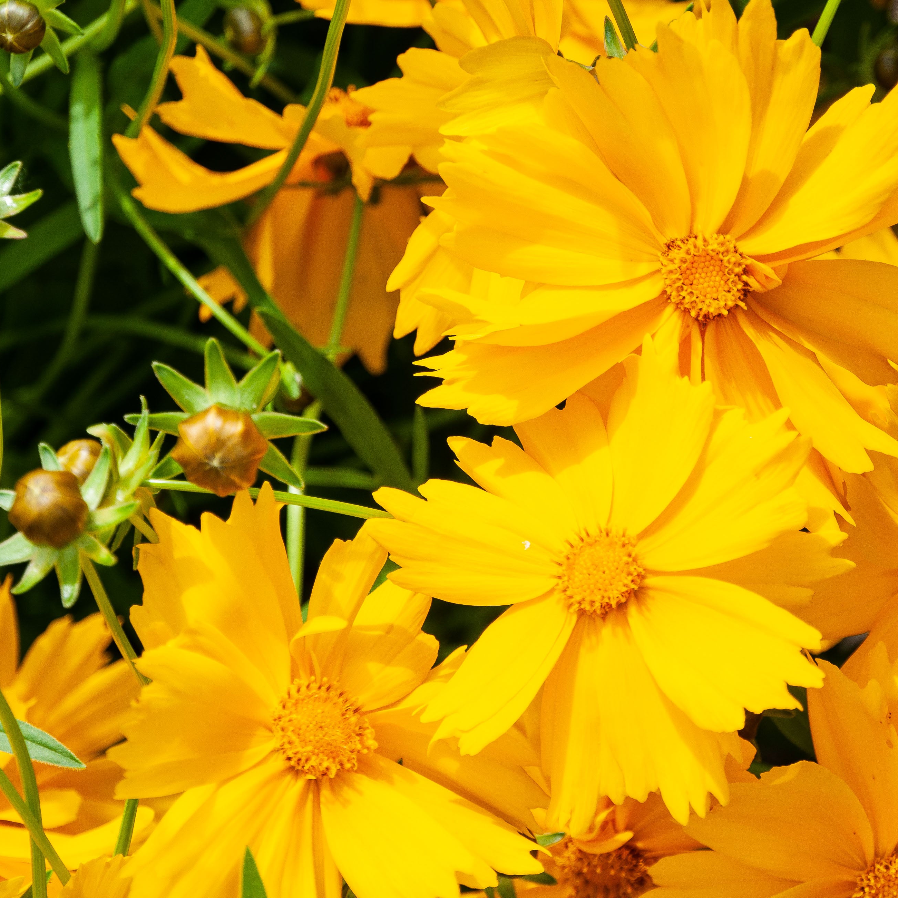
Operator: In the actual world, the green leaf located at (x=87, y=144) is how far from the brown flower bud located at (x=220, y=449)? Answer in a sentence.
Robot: They're about 0.079 metres apart.
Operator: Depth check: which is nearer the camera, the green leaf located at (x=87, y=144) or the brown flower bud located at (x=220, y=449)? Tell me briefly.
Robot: Going with the brown flower bud.
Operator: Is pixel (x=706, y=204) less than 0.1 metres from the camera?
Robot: no
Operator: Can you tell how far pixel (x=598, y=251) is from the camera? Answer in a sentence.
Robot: Its depth is about 0.227 metres.
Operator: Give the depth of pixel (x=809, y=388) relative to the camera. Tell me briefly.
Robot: Maybe 0.227 metres.
